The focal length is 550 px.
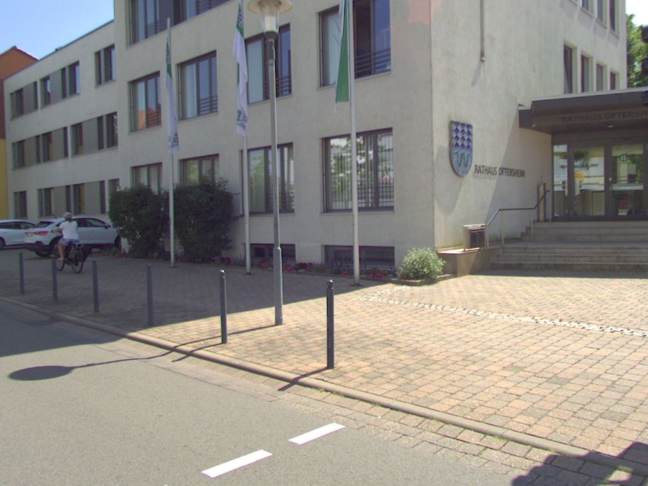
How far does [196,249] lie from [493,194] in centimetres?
848

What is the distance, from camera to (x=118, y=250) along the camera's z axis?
23016 millimetres

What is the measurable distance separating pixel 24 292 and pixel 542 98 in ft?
43.9

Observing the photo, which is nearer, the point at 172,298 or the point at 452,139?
the point at 172,298

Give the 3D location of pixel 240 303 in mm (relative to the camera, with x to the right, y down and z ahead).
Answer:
(-1524, 1080, 10109)

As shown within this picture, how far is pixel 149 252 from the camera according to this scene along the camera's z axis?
18768 millimetres

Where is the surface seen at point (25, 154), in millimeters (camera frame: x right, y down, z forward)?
(-21243, -6074, 38525)

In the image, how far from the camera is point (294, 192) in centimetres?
1605

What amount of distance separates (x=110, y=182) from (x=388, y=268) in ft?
63.0

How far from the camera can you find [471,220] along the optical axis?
45.0 feet

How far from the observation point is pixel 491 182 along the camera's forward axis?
47.9 feet

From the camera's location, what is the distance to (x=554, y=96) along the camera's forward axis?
14.3m

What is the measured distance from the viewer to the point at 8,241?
89.8ft

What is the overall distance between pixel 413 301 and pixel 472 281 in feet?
8.86

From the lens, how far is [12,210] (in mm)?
37058

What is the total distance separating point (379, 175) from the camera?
542 inches

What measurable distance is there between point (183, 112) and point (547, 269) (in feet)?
42.3

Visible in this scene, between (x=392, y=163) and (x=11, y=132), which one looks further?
(x=11, y=132)

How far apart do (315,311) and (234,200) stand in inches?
340

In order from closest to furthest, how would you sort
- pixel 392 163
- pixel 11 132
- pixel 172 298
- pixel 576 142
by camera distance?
pixel 172 298 < pixel 392 163 < pixel 576 142 < pixel 11 132

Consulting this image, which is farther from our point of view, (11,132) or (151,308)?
(11,132)

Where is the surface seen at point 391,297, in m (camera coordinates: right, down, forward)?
(1.22, 0.97, 10.16)

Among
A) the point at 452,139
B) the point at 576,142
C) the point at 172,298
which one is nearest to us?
the point at 172,298
